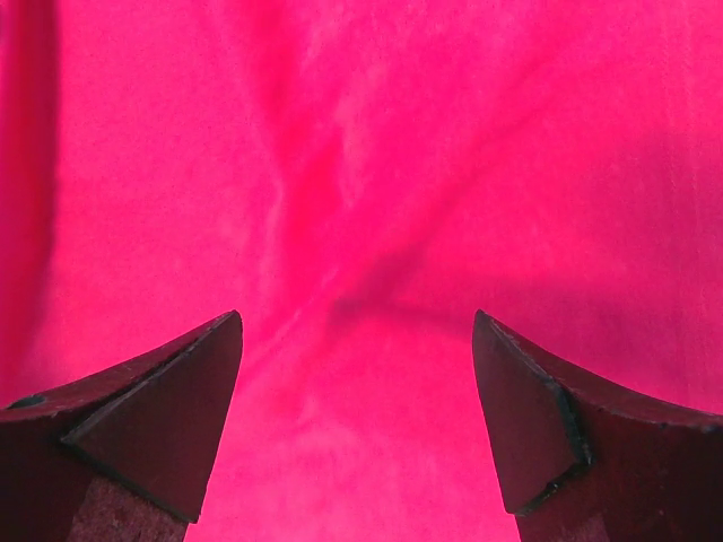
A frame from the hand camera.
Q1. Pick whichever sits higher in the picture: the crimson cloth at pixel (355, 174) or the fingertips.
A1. The crimson cloth at pixel (355, 174).

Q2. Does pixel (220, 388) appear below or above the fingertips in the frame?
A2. Below.

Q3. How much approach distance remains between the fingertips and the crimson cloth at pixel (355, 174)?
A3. Approximately 7 cm.

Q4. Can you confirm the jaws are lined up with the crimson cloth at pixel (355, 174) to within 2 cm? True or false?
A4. True.

